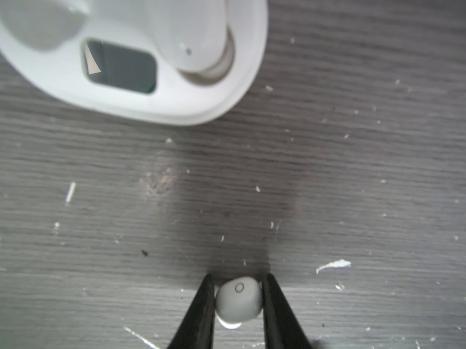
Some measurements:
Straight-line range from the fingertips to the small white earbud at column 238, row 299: 0.6 cm.
